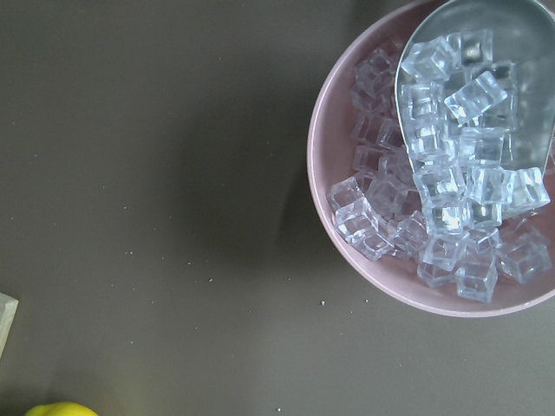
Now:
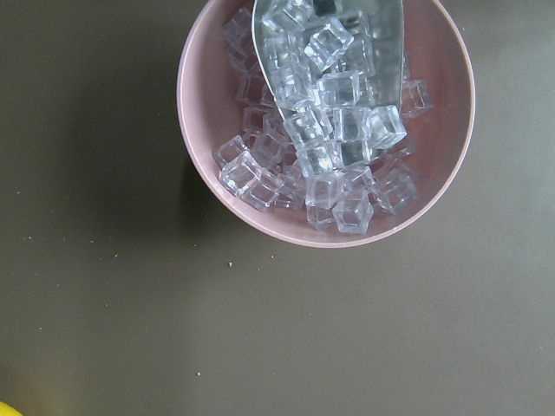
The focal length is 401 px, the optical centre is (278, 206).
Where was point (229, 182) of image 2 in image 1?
[340, 226]
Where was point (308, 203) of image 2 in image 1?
[425, 259]
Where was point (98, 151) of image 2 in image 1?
[204, 174]
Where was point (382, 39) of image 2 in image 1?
[535, 93]
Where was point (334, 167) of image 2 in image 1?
[461, 228]
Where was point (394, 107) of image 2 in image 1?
[537, 170]
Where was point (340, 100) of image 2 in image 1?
[479, 157]
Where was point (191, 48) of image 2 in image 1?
[326, 90]
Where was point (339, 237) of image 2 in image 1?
[456, 301]
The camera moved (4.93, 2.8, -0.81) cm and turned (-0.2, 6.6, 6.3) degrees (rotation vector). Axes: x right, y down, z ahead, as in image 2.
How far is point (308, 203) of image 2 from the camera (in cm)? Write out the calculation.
In image 1: (425, 259)
Lens distortion: small
With the camera's turn undone = (425, 259) rotated by (0.2, -6.6, -6.3) degrees = (379, 242)
Disparity in x = 379 - 308 = 71 px
Pixels from centre = 379 - 278 = 101 px
Depth = (focal length × move right - pixels from centre × move ahead) / disparity = (401 × 4.93 - 101 × (-0.81)) / 71 = (1976.93 - (-81.81)) / 71 = 2058.74 / 71 = 29.0 cm
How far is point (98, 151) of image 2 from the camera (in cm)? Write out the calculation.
In image 1: (204, 174)
Lens distortion: small
With the camera's turn undone = (204, 174) rotated by (0.2, -6.6, -6.3) degrees = (152, 183)
Disparity in x = 152 - 98 = 54 px
Pixels from centre = 152 - 278 = -126 px
Depth = (focal length × move right - pixels from centre × move ahead) / disparity = (401 × 4.93 - (-126) × (-0.81)) / 54 = (1976.93 - 102.06) / 54 = 1874.87 / 54 = 34.7 cm
